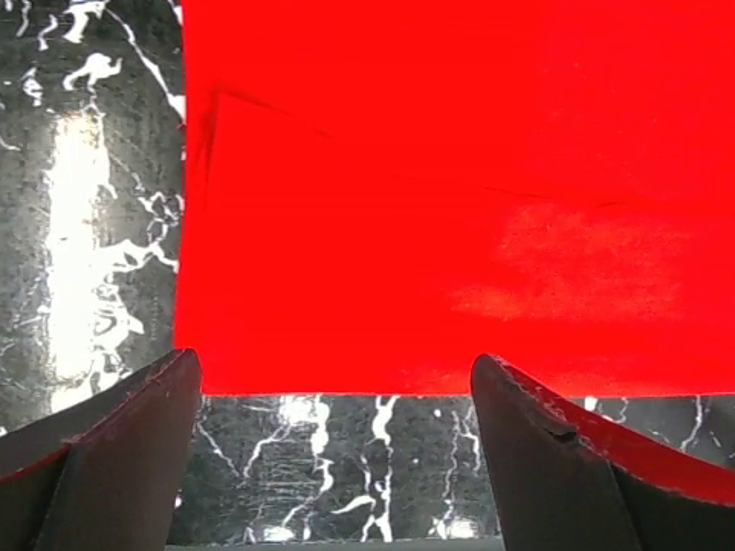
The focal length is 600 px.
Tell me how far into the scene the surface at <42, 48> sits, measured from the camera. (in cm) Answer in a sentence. I'd say 22.6 cm.
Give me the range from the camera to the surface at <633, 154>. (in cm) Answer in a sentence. Its depth is about 30.3 cm.
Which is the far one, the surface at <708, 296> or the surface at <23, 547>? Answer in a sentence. That would be the surface at <708, 296>.
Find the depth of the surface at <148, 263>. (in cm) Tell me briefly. Close to 25.9 cm.
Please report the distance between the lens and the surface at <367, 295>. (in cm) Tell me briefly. Roughly 28.4 cm from the viewpoint.
